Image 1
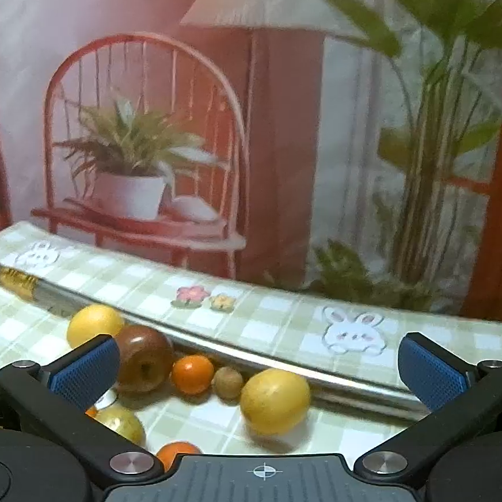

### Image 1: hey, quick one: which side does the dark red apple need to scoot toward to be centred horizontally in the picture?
right

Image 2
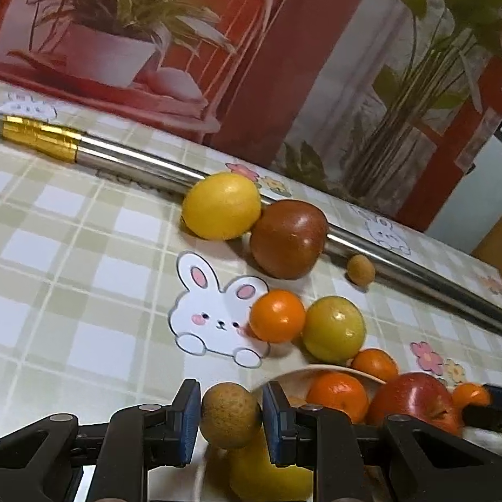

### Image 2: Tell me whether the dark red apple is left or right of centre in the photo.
right

